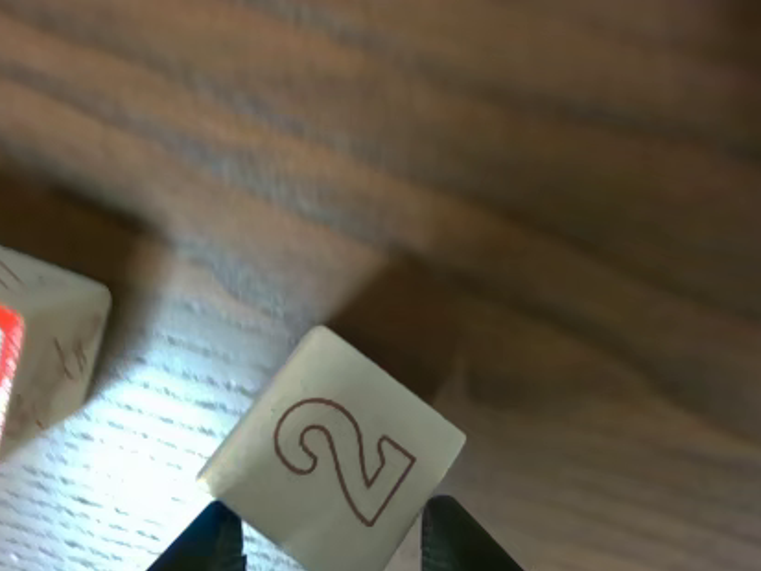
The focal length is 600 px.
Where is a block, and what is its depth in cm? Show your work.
Location: (327, 466)
Edge pixels: (276, 543), (398, 383)
Apparent size = √((398 − 276)² + (543 − 383)²) = 201 px
True size ≈ 3.1 cm
Distance from the camera = focal length × true size / apparent size = 600 × 3.1 / 201 = 9.3 cm
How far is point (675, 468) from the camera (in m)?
0.115
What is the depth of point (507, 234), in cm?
11.1
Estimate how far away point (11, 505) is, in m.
0.135
